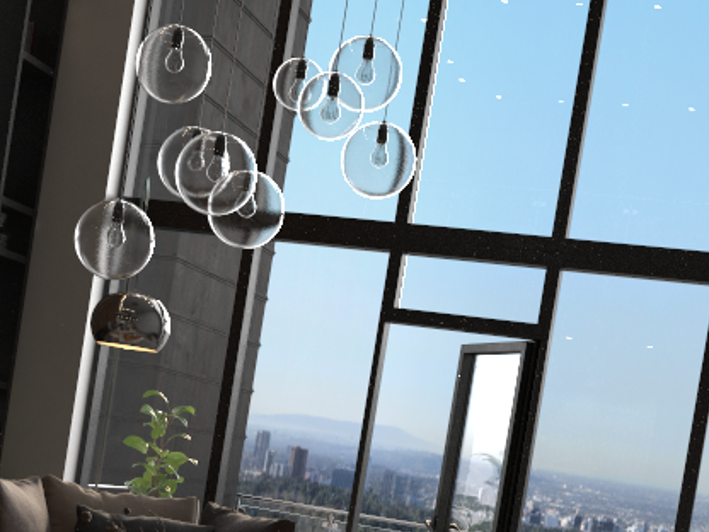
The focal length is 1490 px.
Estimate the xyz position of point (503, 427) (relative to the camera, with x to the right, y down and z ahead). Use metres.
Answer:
(0.82, 0.89, 8.36)

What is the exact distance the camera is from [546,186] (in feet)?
27.4

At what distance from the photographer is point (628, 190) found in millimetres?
8252

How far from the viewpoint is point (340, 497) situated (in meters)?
8.35

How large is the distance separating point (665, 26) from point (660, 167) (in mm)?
743

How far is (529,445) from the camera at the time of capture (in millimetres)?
8046

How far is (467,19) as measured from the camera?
8.63 meters

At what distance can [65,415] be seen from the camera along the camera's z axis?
337 inches

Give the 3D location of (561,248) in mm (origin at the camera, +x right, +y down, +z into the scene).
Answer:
(1083, -76, 8178)

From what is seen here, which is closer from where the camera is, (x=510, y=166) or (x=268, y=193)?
(x=268, y=193)

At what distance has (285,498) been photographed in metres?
8.43

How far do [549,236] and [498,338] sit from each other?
17915 millimetres

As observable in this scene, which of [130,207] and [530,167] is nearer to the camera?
[130,207]

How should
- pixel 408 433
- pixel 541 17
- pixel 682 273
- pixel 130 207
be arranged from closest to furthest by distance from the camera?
1. pixel 130 207
2. pixel 682 273
3. pixel 541 17
4. pixel 408 433

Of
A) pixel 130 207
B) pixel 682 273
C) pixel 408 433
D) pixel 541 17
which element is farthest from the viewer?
pixel 408 433

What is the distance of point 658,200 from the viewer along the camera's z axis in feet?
26.9

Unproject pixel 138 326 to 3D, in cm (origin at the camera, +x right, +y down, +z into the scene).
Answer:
(-83, 23, 578)

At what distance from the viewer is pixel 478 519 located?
8.41 m

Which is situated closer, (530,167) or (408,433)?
(530,167)

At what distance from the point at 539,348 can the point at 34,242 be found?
2981 millimetres

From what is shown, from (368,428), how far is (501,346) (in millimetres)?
873

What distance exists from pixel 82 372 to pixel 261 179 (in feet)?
14.0

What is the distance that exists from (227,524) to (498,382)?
7.59 feet
